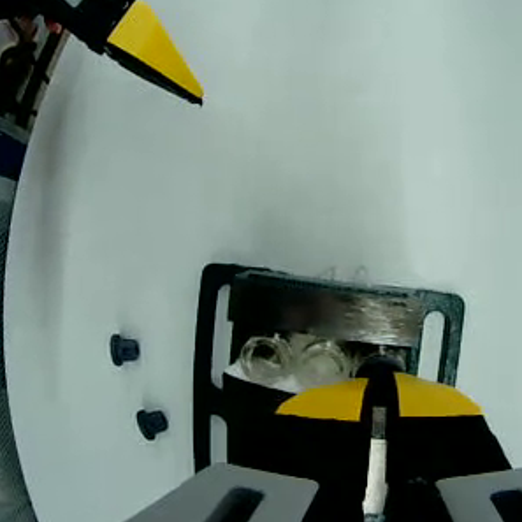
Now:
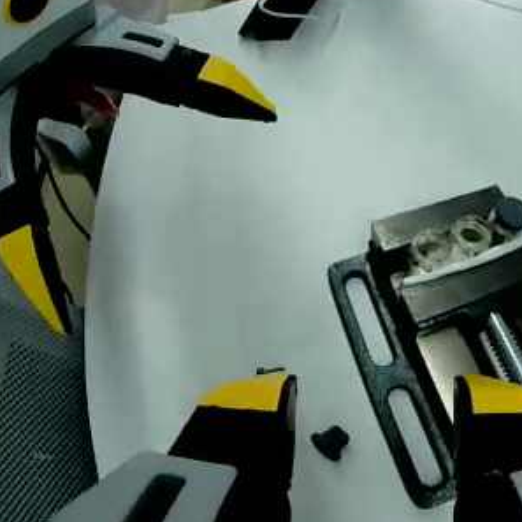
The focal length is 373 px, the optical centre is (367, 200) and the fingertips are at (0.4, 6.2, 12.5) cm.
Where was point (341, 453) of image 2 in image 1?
[158, 434]
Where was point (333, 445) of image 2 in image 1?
[152, 424]
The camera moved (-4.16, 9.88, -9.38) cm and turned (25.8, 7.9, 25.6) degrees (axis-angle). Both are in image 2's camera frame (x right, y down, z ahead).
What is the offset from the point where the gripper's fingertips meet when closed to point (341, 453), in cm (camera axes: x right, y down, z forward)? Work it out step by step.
In image 1: (158, 434)
Lens distortion: too large to triangulate
Estimated depth ≈ 16.0 cm
Right of the camera ≈ -1.3 cm
Down from the camera ≈ 13.0 cm
From the fingertips = (right, down, depth) - fingertips = (-1.3, 13.0, 16.0) - (0.4, 6.2, 12.5) = (-1.7, 6.8, 3.5) cm
If I closed now, would that point be between the fingertips? no
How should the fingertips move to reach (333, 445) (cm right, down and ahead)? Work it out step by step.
In image 1: (152, 424)
Lens distortion: too large to triangulate
Estimated depth ≈ 15.4 cm
Right of the camera ≈ -1.7 cm
Down from the camera ≈ 12.0 cm
From the fingertips = (right, down, depth) - fingertips = (-1.7, 12.0, 15.4) - (0.4, 6.2, 12.5) = (-2.1, 5.8, 2.9) cm
If I closed now, would that point be between the fingertips? no
